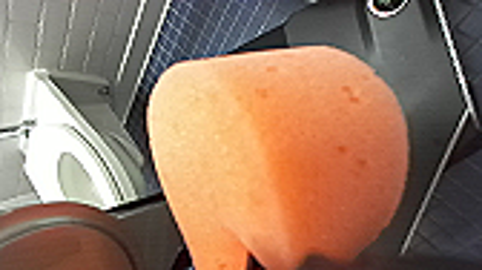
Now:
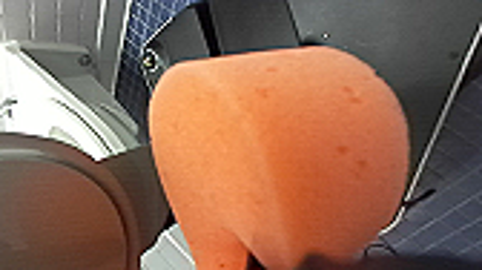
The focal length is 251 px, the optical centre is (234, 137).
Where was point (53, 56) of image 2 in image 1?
[76, 84]
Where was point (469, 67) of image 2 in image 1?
[449, 153]
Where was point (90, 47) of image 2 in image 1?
[111, 79]
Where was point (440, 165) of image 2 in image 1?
[431, 234]
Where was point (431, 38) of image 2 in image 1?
[416, 124]
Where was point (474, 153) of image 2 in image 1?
[464, 227]
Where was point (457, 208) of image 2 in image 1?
out of view
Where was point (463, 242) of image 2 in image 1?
out of view
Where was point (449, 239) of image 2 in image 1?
out of view
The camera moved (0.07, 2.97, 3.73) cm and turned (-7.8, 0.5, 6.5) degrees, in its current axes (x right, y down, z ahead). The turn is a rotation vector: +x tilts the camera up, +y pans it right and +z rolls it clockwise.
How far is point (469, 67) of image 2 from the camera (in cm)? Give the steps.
In image 1: (449, 153)
Lens distortion: small
Without the rotation = (449, 153) rotated by (7.8, -0.5, -6.5) degrees = (445, 95)
Shift in y = 95 − 67 = 28 px
Pixels from centre = 95 − 137 = -42 px
Depth = (focal length × move down − pixels from centre × move ahead) / shift = (251 × 2.97 − (-42) × 3.73) / 28 = (745.47 − (-156.66)) / 28 = 902.13 / 28 = 32.2 cm
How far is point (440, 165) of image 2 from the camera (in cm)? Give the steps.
In image 1: (431, 234)
Lens distortion: small
Without the rotation = (431, 234) rotated by (7.8, -0.5, -6.5) degrees = (428, 175)
Shift in x = 428 − 440 = -12 px
Pixels from centre = 428 − 234 = 194 px
Depth = (focal length × move right − pixels from centre × move ahead) / shift = (251 × 0.07 − 194 × 3.73) / (-12) = (17.57 − 723.62) / (-12) = -706.05 / (-12) = 58.8 cm
